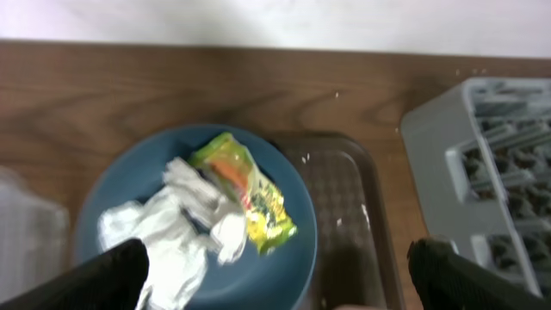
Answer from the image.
Is the direct distance between the small yellow printed wrapper and the gripper's fingertips over 90 mm? -> yep
To put the dark blue plate at (259, 283) at the small yellow printed wrapper, which way in the frame must it move? Answer with up or down. -> up
Left or right: which lateral move takes the gripper toward the dark blue plate at (259, 283)? -> left
Is advancing the gripper 70 mm enough to take its fingertips past the dark blue plate at (259, 283)? -> nope
